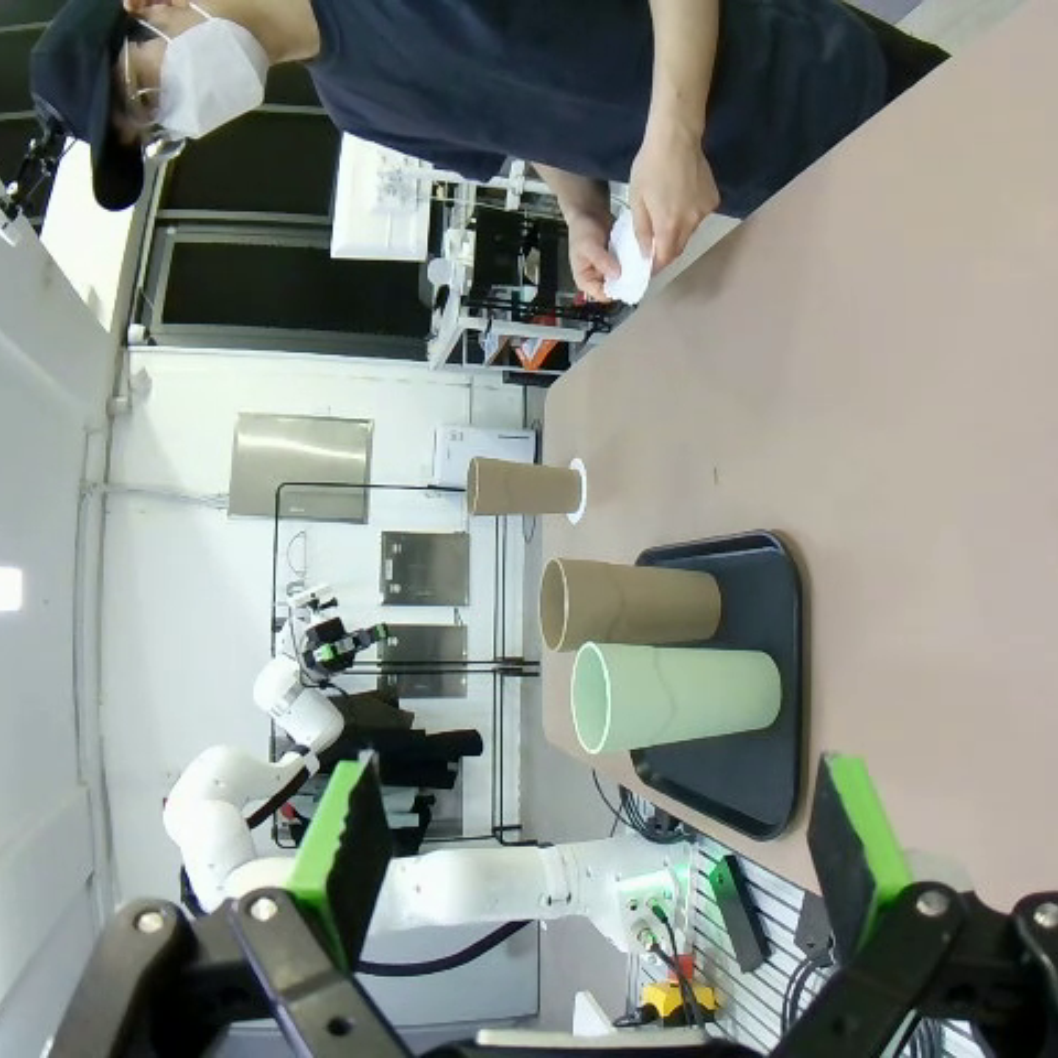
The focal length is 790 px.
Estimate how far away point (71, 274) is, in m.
3.69
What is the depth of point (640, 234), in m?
0.71
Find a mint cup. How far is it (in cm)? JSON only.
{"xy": [635, 695], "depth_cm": 58.1}
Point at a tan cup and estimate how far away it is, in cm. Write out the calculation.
Pixel: (591, 600)
Endpoints: (541, 605), (719, 605)
Apparent size = 719 - 541 = 178 px
Actual size ≈ 16.9 cm
Distance = focal length * actual size / apparent size = 790 * 16.9 / 178 = 75.0 cm
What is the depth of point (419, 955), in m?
4.04
